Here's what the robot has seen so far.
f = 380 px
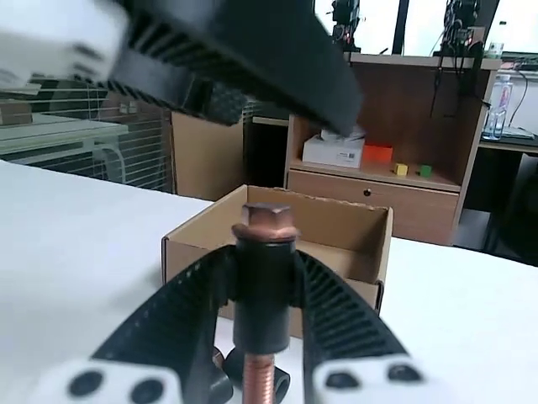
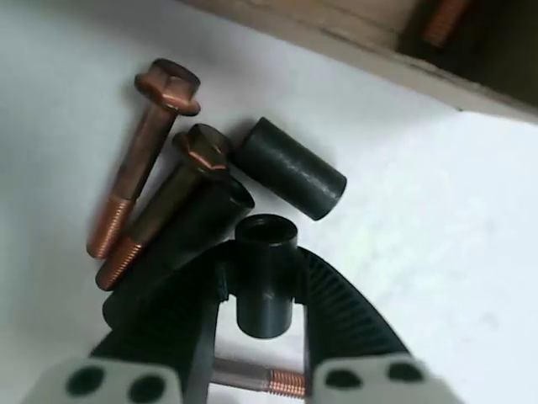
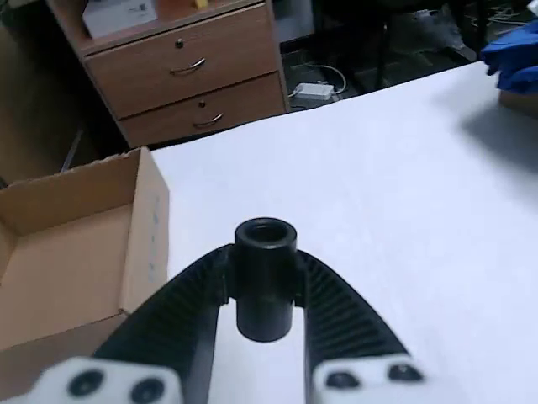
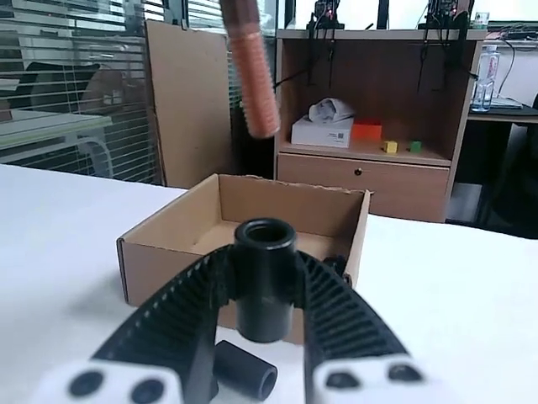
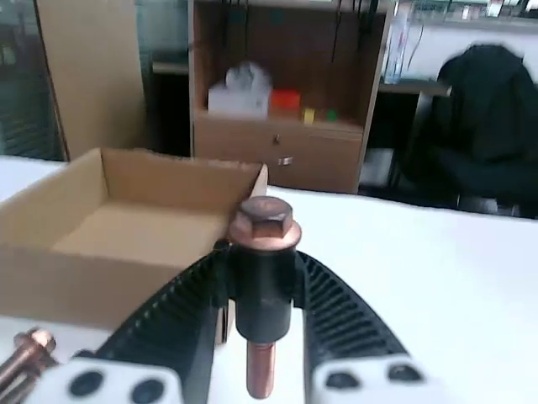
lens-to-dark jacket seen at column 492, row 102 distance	160.2 centimeters
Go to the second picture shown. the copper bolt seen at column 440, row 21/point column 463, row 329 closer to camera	the copper bolt seen at column 440, row 21
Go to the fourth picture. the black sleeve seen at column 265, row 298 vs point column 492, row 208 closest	the black sleeve seen at column 265, row 298
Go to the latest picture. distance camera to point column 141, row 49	156.1 centimeters
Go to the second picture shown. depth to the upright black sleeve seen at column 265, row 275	11.4 centimeters
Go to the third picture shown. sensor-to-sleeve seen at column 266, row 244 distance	11.5 centimeters
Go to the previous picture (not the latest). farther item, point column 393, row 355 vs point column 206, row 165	point column 206, row 165
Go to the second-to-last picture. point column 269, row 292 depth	11.6 centimeters
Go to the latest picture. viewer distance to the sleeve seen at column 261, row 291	11.6 centimeters
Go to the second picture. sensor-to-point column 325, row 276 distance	11.4 centimeters
